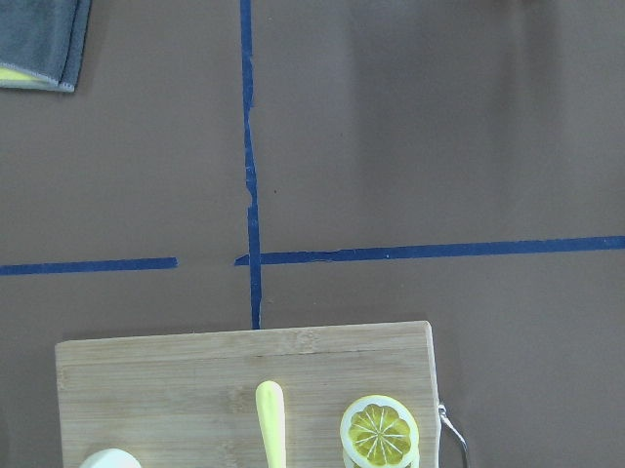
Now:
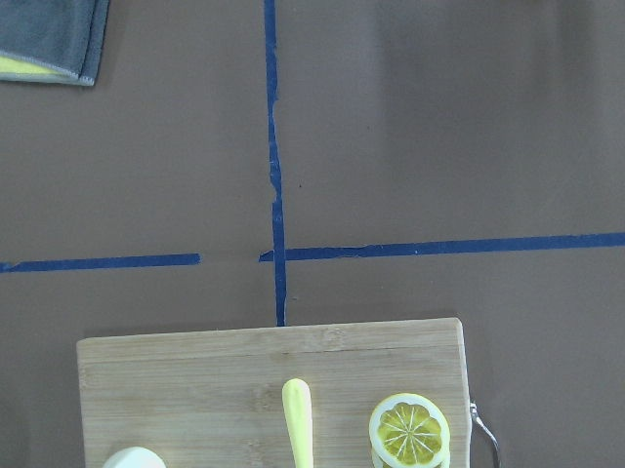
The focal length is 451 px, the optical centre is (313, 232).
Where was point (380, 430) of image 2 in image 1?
[351, 431]
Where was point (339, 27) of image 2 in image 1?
[313, 36]
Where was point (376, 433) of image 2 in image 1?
[347, 434]
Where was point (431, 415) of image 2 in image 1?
[400, 417]
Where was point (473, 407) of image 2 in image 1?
[441, 408]
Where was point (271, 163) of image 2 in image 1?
[247, 168]
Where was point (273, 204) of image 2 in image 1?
[249, 209]
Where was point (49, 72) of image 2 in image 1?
[29, 79]
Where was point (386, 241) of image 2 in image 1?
[358, 245]
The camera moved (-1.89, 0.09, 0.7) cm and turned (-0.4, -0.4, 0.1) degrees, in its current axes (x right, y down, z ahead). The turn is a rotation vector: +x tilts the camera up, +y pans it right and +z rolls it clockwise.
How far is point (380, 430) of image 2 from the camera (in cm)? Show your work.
Same point in image 1: (351, 431)
Lens distortion: small
Without the rotation = (351, 431) rotated by (0.4, 0.4, -0.1) degrees = (354, 427)
Parallax in x = 354 − 380 = -26 px
Pixels from centre = 354 − 313 = 41 px
Depth = (focal length × move right − pixels from centre × move ahead) / parallax = (451 × (-1.89) − 41 × 0.7) / (-26) = (-852.39 − 28.7) / (-26) = -881.09 / (-26) = 33.9 cm
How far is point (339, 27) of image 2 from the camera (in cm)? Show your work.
Same point in image 1: (313, 36)
Lens distortion: small
Without the rotation = (313, 36) rotated by (0.4, 0.4, -0.1) degrees = (316, 32)
Parallax in x = 316 − 339 = -23 px
Pixels from centre = 316 − 313 = 3 px
Depth = (focal length × move right − pixels from centre × move ahead) / parallax = (451 × (-1.89) − 3 × 0.7) / (-23) = (-852.39 − 2.1) / (-23) = -854.49 / (-23) = 37.2 cm
